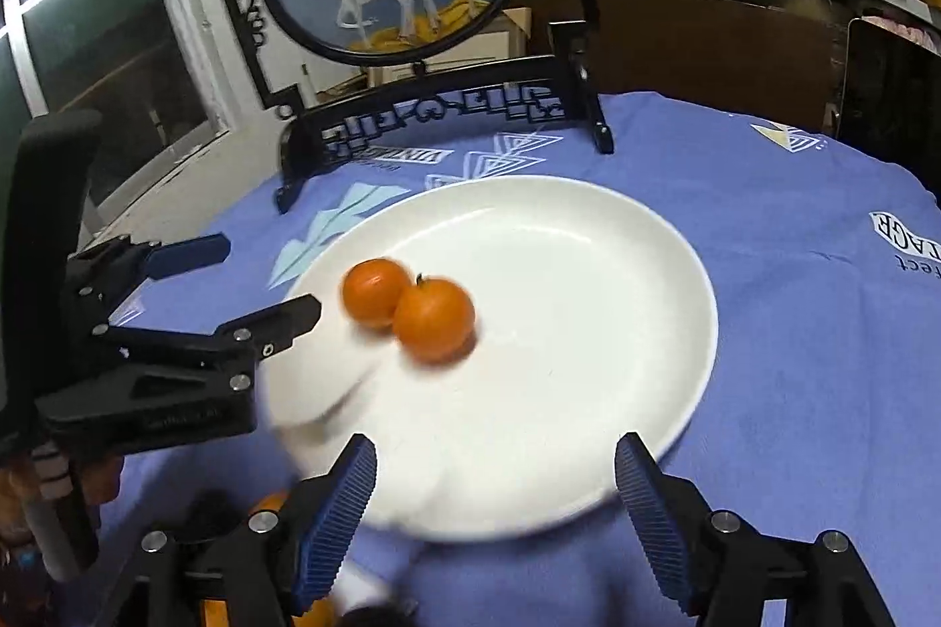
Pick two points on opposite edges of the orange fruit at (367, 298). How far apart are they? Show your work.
Physical span ≈ 4.0 cm
Opposite edges: (357, 321), (387, 259)
Span in pixels = √((387 - 357)² + (321 - 259)²) = 69 px
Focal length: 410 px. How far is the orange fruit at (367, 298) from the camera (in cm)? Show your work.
Distance = focal length × physical span / span in pixels = 410 × 4.0 / 69 = 23.8 cm
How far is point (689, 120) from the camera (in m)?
0.42
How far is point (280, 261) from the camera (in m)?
0.35
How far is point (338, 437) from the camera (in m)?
0.20
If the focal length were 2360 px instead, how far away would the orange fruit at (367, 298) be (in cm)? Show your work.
Distance = focal length × physical span / span in pixels = 2360 × 4.0 / 69 = 136.8 cm
